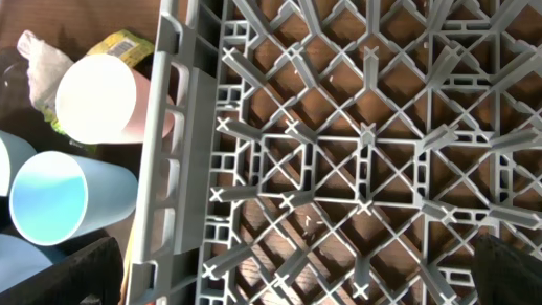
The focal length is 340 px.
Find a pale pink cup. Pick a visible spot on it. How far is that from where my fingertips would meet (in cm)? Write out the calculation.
Where the fingertips would meet: at (299, 265), depth ≈ 9.5 cm
Pale pink cup: at (105, 89), depth ≈ 28.3 cm
Ahead = object depth − fingertip depth = 28.3 − 9.5 = 18.8 cm
Right of the fingertips ≈ -16.3 cm
Down from the fingertips ≈ -7.8 cm
Straight-line distance = √(ahead² + right² + down²) = √(18.8² + (-16.3)² + (-7.8)²) = 26.1 cm
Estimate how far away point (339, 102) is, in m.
0.323
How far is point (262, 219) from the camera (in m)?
0.327
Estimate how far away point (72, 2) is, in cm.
41.0
